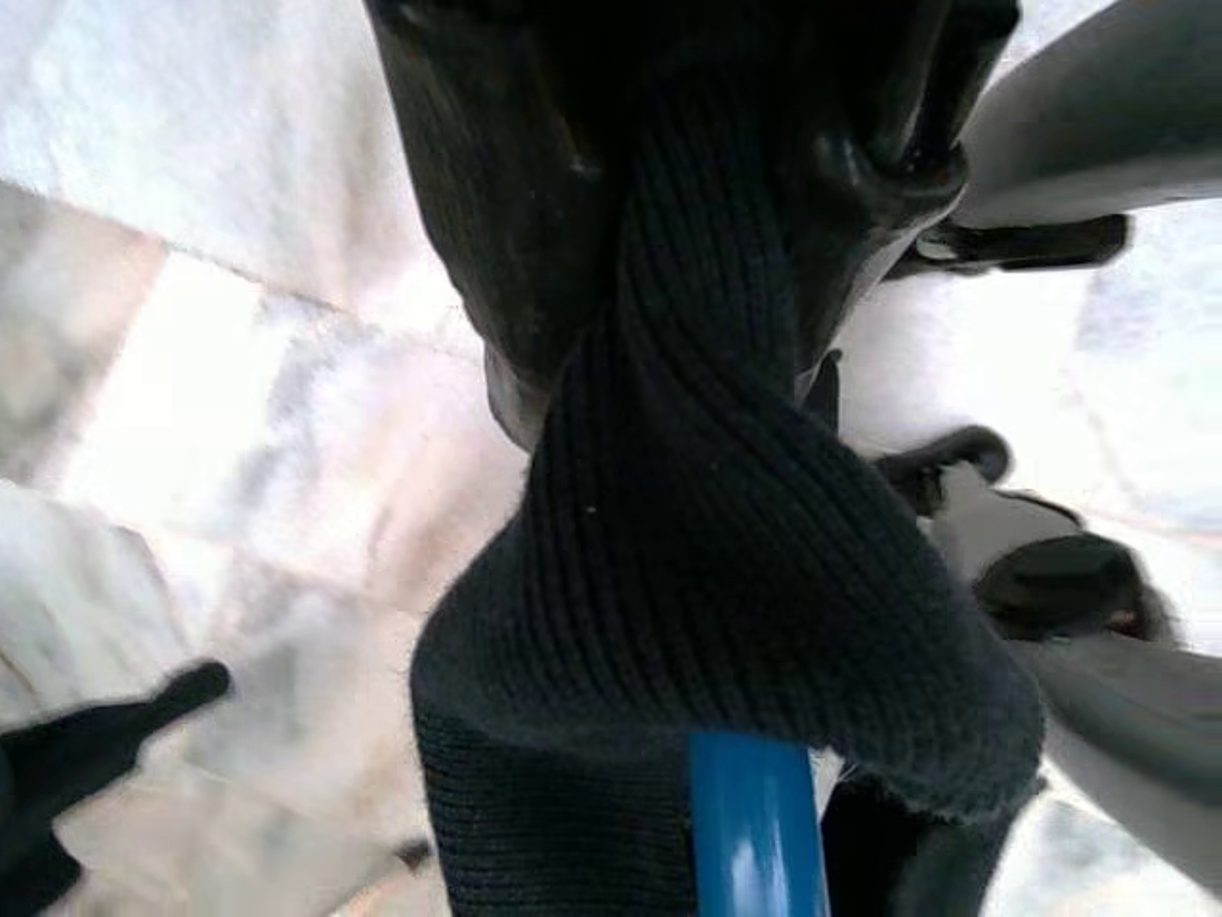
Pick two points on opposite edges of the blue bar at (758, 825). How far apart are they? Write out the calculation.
Real size ≈ 1.3 cm
Edge pixels: (693, 829), (817, 822)
Size in pixels = √((817 - 693)² + (829 - 822)²) = 124 px
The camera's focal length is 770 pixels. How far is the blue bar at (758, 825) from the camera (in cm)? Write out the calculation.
Depth = focal length · real size / size in pixels = 770 · 1.3 / 124 = 8.1 cm
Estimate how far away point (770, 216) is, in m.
0.057
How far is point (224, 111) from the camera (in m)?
0.756
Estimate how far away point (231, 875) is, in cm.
88.5
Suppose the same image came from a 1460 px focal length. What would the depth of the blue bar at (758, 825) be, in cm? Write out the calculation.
Depth = focal length · real size / size in pixels = 1460 · 1.3 / 124 = 15.3 cm
